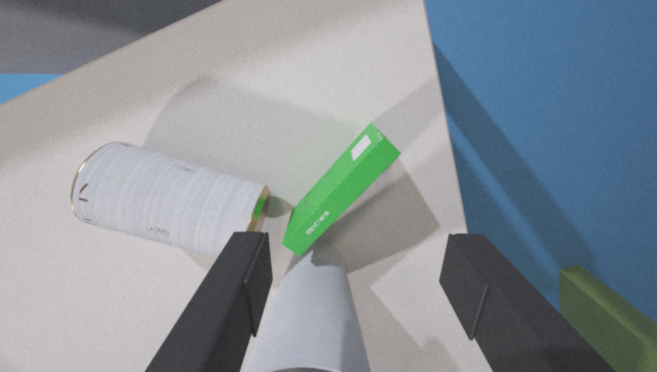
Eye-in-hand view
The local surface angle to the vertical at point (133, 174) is 40 deg.
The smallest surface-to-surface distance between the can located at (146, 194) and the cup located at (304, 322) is 34 millimeters.
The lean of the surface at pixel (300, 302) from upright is 7 deg.
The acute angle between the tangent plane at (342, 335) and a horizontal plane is 84 deg.
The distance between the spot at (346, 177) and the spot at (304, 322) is 94 millimeters.
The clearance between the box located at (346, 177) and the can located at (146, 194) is 21 millimeters.
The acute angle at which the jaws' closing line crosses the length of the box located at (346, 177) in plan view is 50 deg.
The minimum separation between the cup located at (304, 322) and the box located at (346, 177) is 18 millimeters.
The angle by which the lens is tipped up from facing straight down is 23 deg.
